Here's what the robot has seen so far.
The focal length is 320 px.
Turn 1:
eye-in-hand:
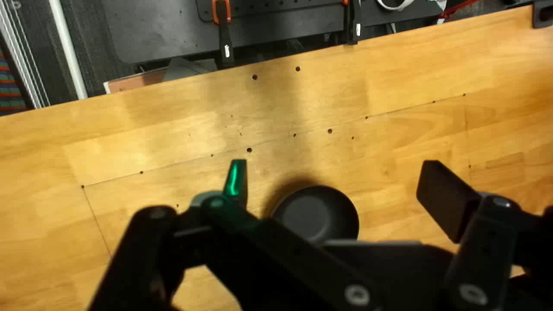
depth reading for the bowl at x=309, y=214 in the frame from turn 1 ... 639 millimeters
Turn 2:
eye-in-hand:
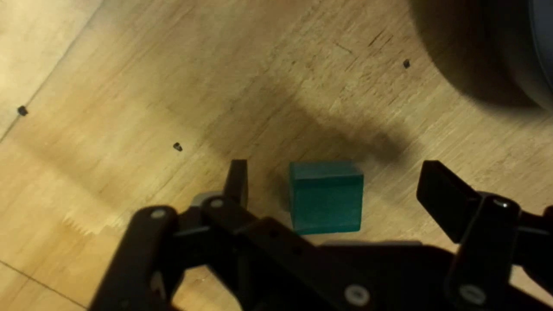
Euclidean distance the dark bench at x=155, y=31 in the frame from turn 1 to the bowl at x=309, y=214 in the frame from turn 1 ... 473 millimeters
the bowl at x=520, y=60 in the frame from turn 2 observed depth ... 146 millimeters
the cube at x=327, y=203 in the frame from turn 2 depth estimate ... 174 millimeters
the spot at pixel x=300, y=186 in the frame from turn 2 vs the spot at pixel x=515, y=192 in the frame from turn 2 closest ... the spot at pixel x=300, y=186 in the frame from turn 2
